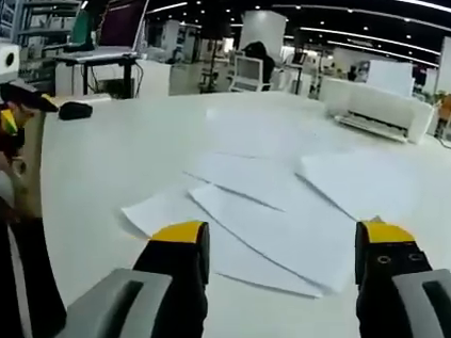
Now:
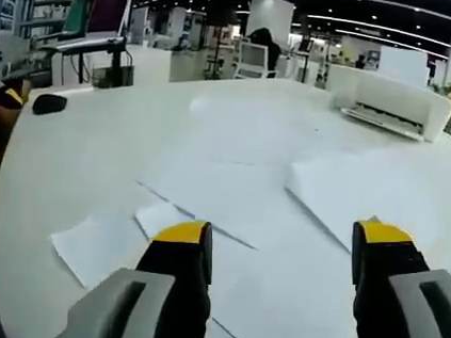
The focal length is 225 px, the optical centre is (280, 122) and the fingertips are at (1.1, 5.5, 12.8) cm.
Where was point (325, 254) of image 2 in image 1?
[331, 217]
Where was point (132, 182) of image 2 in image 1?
[177, 172]
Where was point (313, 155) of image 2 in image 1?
[313, 153]
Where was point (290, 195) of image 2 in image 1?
[301, 179]
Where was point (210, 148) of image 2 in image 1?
[230, 149]
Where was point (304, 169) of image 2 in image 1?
[309, 162]
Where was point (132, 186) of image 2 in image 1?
[176, 174]
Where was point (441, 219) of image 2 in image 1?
[420, 201]
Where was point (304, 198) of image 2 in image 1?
[312, 181]
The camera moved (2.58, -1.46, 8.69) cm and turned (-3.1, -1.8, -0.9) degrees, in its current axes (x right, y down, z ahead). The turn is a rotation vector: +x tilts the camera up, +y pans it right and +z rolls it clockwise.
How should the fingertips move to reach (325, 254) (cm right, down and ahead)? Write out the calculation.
Match in image 1: (331, 217)
Lens distortion: too large to triangulate
Depth ≈ 17.9 cm
Right of the camera ≈ 4.1 cm
Down from the camera ≈ 12.1 cm
Offset = (right, down, depth) - fingertips = (4.1, 12.1, 17.9) - (1.1, 5.5, 12.8) = (3.0, 6.6, 5.1) cm
Is that point where the fingertips would close? no
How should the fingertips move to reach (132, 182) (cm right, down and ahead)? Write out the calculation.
Match in image 1: (177, 172)
Lens distortion: too large to triangulate
Depth ≈ 21.2 cm
Right of the camera ≈ -17.1 cm
Down from the camera ≈ 7.0 cm
Offset = (right, down, depth) - fingertips = (-17.1, 7.0, 21.2) - (1.1, 5.5, 12.8) = (-18.2, 1.5, 8.4) cm
Is that point where the fingertips would close? no
